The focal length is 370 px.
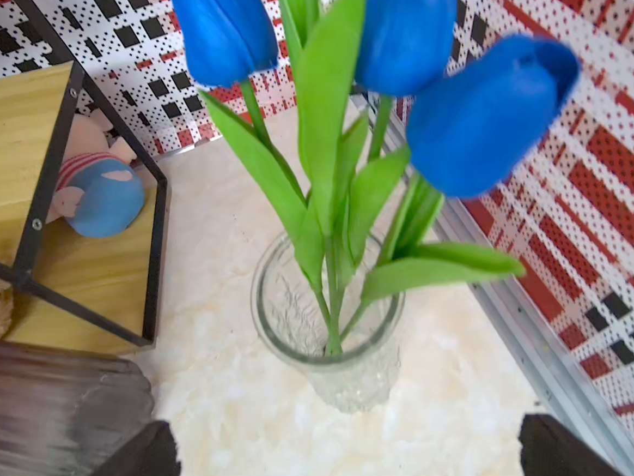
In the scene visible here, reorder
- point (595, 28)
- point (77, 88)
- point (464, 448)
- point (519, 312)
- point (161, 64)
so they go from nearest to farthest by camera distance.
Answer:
point (595, 28)
point (464, 448)
point (77, 88)
point (519, 312)
point (161, 64)

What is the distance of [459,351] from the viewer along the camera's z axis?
34.2 centimetres

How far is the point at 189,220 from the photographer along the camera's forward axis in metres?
0.47

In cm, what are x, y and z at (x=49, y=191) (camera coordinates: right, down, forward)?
(-19.9, -3.3, 29.1)

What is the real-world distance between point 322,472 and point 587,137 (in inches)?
12.84

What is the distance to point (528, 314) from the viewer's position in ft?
1.26

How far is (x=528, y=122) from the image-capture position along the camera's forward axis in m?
0.09

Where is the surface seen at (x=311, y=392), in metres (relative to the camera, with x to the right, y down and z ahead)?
(-0.003, 0.136, 0.348)

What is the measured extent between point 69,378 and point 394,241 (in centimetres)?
27.4

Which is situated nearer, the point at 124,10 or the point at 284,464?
the point at 284,464

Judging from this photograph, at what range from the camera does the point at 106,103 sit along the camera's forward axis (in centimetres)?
39.3

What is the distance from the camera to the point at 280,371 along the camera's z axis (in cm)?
36.5

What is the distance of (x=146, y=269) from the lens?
0.43 m

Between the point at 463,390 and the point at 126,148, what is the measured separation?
45.1 centimetres

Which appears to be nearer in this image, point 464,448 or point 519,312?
point 464,448

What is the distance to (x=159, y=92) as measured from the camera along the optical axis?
0.51m

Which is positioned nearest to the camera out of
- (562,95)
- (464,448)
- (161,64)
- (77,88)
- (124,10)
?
(562,95)

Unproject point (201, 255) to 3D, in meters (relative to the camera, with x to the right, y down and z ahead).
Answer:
(-0.134, 0.020, 0.445)

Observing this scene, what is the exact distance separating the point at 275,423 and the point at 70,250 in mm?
319

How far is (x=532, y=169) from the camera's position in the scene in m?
0.32

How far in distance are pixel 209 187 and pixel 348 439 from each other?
33.2 centimetres

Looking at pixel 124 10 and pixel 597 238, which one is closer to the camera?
pixel 597 238

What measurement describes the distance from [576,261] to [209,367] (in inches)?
14.18
